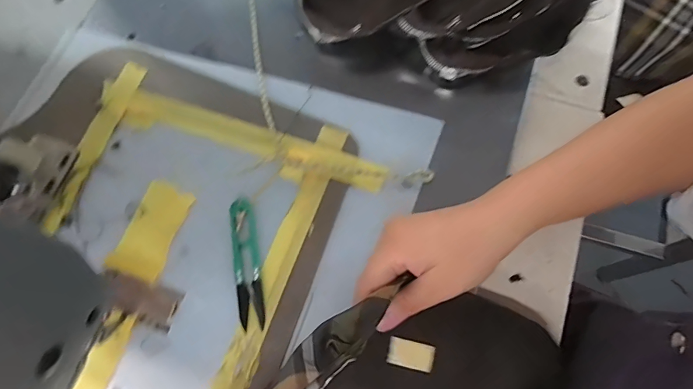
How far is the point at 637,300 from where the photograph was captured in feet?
3.27

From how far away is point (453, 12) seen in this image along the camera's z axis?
36.4 centimetres

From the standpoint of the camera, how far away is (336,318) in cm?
24.7

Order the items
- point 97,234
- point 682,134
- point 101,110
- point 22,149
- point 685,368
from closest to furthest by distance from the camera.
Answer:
point 685,368, point 22,149, point 682,134, point 97,234, point 101,110

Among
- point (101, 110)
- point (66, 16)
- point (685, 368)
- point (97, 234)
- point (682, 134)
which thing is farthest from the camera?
point (66, 16)

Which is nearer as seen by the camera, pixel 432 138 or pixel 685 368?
pixel 685 368

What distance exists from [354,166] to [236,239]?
0.12 m

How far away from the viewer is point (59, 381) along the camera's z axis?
0.21 meters

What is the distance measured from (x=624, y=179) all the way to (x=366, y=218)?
19.3cm

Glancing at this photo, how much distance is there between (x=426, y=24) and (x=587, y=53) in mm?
164

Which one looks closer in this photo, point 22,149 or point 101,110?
point 22,149

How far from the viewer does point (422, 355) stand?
300mm

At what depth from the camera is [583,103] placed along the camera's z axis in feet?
1.27

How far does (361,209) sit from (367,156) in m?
0.05

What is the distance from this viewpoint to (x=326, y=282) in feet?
1.12

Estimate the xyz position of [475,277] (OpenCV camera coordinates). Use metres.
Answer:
(0.086, 0.055, 0.282)

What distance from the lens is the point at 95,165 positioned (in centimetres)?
38.6

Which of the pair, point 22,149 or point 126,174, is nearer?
point 22,149

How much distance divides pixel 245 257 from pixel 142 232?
0.09m

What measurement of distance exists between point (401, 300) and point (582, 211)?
0.15m

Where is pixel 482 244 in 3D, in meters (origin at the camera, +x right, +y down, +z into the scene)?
(0.092, 0.034, 0.287)

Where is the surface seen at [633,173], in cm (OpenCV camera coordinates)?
(20.6, -1.5, 30.5)

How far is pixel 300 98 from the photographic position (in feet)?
1.29
